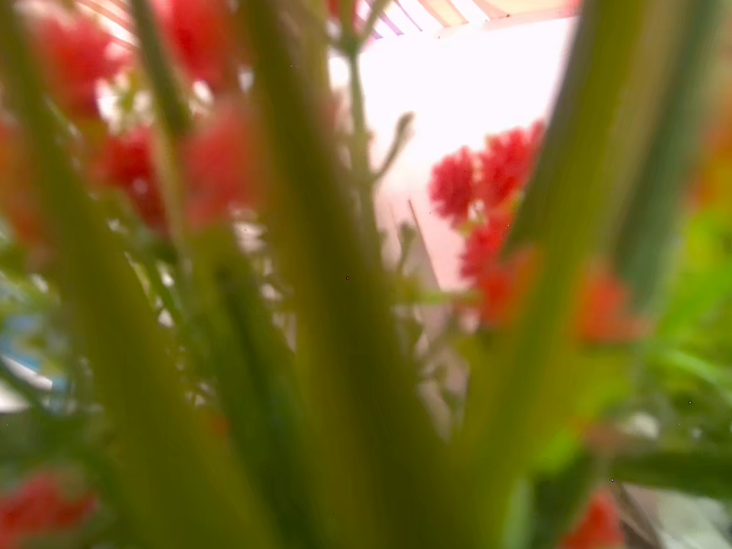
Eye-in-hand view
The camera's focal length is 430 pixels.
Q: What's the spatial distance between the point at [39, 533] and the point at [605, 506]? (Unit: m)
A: They're about 0.110 meters apart.
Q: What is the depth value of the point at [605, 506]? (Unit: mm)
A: 93 millimeters, roughly.
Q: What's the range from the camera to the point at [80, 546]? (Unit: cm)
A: It's roughly 8.1 centimeters from the lens.
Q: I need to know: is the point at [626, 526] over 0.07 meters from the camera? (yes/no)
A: Yes
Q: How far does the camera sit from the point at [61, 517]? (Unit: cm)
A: Roughly 8.1 centimeters.
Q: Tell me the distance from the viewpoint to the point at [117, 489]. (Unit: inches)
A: It's roughly 3.5 inches from the lens.
